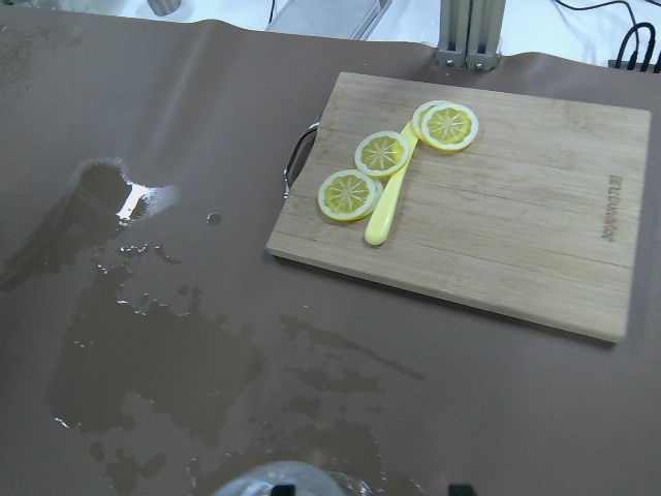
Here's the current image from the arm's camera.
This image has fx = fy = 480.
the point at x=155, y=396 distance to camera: 17.8 in
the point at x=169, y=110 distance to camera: 24.1 in
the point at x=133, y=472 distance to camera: 16.7 in
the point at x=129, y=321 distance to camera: 19.3 in
